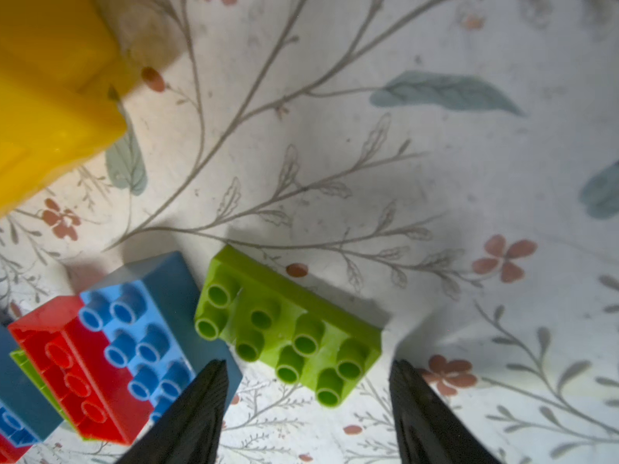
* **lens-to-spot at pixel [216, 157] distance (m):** 0.084
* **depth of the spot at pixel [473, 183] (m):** 0.069
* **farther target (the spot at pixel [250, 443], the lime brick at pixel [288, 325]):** spot at pixel [250, 443]
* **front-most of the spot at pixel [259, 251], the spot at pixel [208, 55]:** spot at pixel [208, 55]
